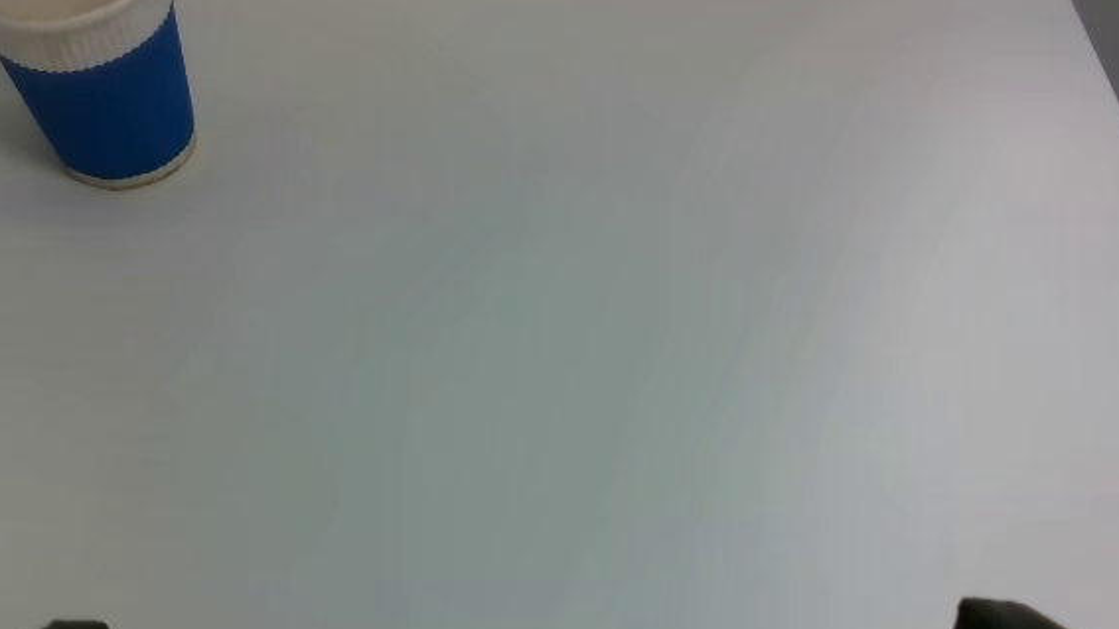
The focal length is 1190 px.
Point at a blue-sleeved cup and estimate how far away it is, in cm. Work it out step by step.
Location: (77, 22)
Edges: (8, 74), (179, 43)
Size in pixels = sqrt((179 - 8)^2 + (74 - 43)^2) = 174 px
Actual size ≈ 6.2 cm
Distance = focal length * actual size / size in pixels = 1190 * 6.2 / 174 = 42.4 cm
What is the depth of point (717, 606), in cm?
37.3
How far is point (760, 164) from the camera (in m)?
0.490
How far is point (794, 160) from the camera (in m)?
0.491
